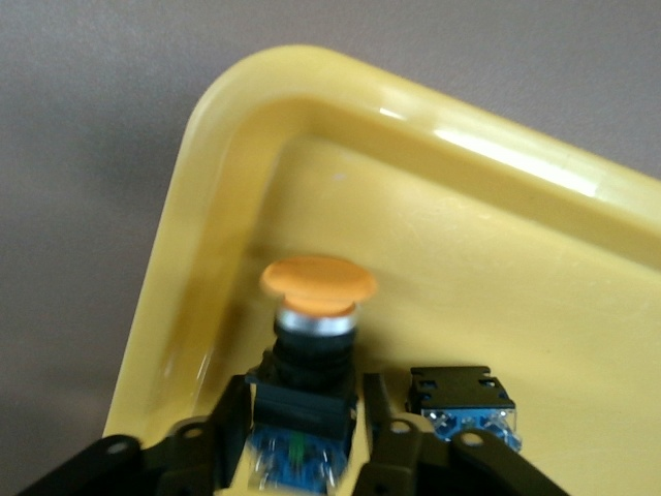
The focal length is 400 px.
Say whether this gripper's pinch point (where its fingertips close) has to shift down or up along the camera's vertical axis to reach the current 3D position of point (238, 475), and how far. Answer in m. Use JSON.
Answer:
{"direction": "down", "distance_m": 0.041}

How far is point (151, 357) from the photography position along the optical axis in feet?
0.46

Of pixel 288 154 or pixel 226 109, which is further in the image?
pixel 288 154

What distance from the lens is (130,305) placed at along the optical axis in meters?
0.17

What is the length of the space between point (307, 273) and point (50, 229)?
0.11 m

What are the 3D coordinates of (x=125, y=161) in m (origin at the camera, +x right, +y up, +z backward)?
(-0.080, 0.034, -0.152)

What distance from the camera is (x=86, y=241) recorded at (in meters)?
0.16

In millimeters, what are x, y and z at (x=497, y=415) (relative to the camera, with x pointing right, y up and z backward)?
(58, -58, -139)

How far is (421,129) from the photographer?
0.12 m

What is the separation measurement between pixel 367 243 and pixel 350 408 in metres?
0.06

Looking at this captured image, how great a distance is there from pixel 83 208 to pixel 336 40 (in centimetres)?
11.7

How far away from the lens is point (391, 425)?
0.12 metres

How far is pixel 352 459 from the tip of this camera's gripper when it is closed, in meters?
0.04

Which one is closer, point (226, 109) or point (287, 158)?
point (226, 109)

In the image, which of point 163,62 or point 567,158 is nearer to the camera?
point 567,158

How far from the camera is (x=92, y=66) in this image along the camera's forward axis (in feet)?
0.48

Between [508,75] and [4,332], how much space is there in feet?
0.74

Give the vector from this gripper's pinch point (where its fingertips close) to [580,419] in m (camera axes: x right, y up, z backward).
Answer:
(0.114, -0.011, -0.002)

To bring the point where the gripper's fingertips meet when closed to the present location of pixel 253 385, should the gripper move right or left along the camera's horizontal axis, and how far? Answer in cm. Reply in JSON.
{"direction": "left", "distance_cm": 1.9}

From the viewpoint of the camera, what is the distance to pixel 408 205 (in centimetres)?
15.0

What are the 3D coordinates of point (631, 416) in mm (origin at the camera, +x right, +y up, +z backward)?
(124, -69, -164)

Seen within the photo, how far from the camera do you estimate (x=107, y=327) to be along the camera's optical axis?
0.550 ft

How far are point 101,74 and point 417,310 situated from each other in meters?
0.15

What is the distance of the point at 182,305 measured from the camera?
13.6cm

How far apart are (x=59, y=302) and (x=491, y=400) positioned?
176 millimetres
